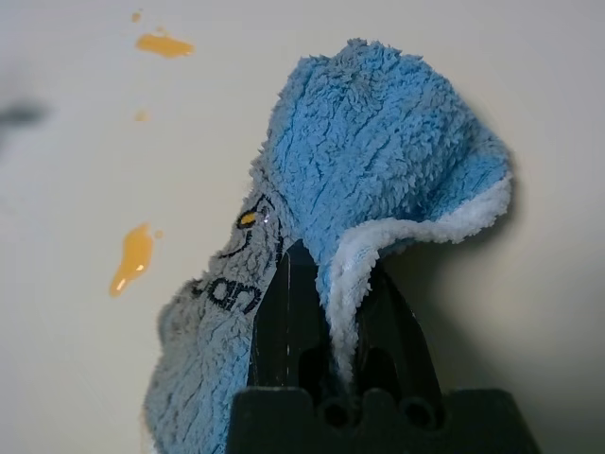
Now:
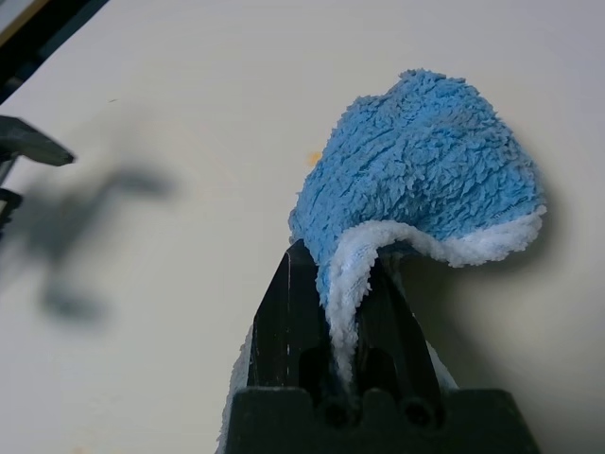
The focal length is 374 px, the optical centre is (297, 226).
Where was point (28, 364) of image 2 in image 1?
out of view
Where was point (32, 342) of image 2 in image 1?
out of view
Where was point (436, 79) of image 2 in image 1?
moved
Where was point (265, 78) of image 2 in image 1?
[101, 21]
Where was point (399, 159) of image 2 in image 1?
moved
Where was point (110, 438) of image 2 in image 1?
[34, 219]
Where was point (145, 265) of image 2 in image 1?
[40, 143]
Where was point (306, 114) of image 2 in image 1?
[126, 28]
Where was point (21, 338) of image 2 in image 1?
out of view
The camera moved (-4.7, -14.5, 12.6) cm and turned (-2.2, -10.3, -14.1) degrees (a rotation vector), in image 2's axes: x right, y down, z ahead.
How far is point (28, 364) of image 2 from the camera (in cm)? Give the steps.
In image 1: out of view, so can't triangulate
Depth ≈ 21.3 cm
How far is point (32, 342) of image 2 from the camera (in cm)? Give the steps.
In image 1: out of view, so can't triangulate
Depth ≈ 22.1 cm
